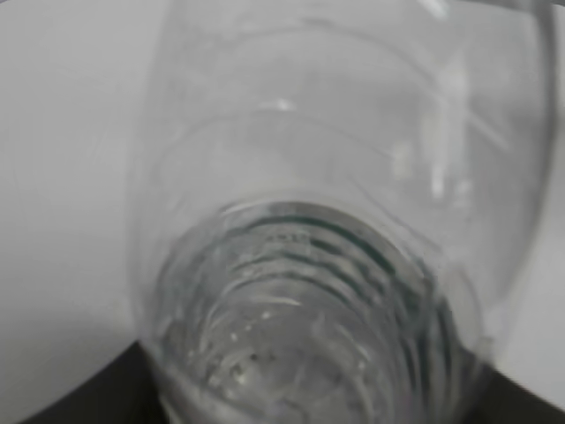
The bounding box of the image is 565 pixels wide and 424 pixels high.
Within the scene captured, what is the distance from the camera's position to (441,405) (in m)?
0.070

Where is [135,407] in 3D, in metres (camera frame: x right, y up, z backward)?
(-0.024, -0.033, -0.070)

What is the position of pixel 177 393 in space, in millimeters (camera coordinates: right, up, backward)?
(-19, -34, -76)

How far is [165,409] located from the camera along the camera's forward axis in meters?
0.069

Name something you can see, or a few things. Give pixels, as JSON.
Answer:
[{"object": "bottle", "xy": [318, 266]}]

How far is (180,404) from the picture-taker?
0.251 ft

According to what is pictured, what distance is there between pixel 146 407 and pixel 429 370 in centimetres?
5.0

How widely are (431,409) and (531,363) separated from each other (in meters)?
0.111

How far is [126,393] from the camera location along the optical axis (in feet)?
0.242

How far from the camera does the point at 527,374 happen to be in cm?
15.4

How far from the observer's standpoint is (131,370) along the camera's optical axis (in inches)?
3.19

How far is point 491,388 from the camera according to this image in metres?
0.074

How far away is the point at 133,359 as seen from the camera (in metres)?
0.084
